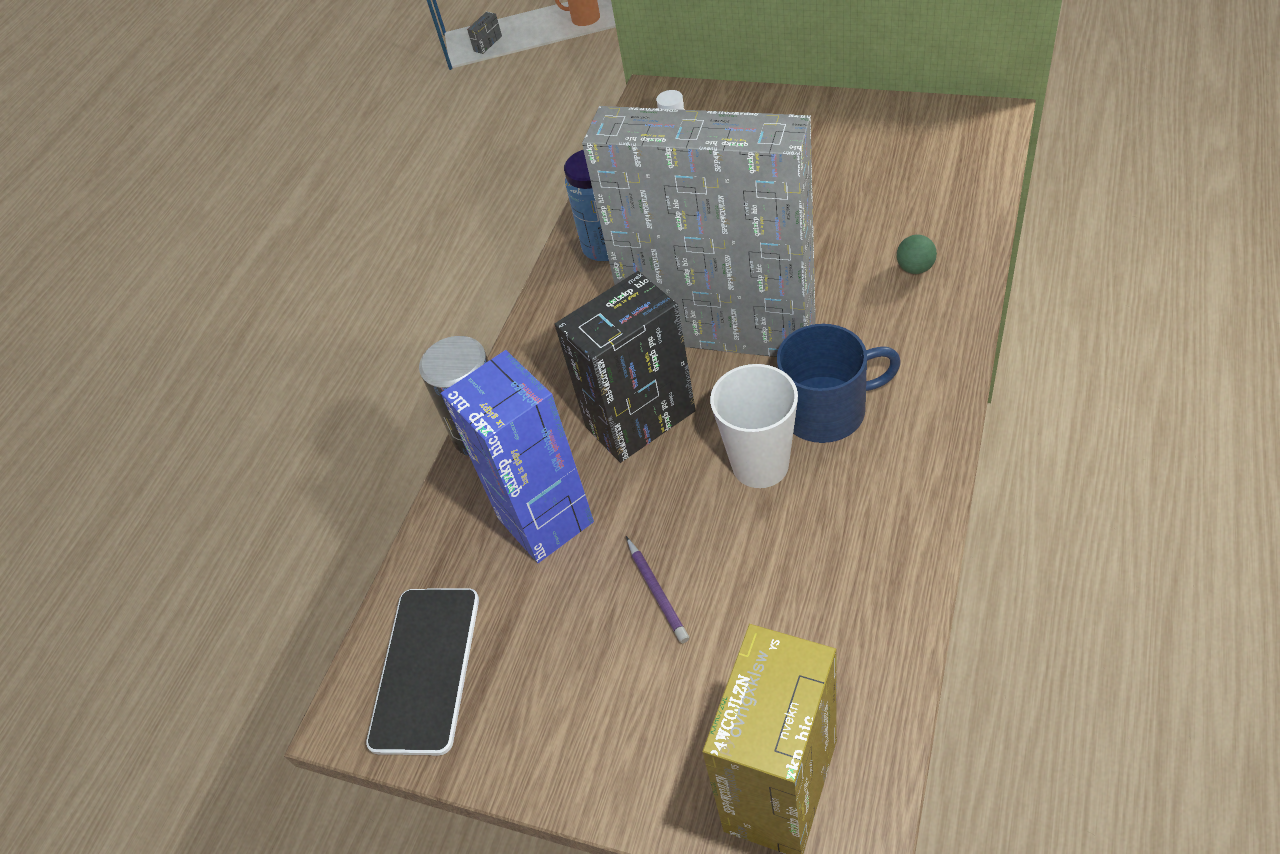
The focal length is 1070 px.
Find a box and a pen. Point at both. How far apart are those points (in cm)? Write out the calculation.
Box: at (628, 365), depth ≈ 99.7 cm
Pen: at (658, 593), depth ≈ 97.7 cm
Gap in the image plane ≈ 21.1 cm
Depth gap = 99.7 − 97.7 = 2.0 cm
Straight-line distance = √(gap in the image plane² + depth gap²) = √(21.1² + 2.0²) = 21.2 cm
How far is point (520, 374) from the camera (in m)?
0.909
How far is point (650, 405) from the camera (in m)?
1.057
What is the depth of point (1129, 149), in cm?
213.4
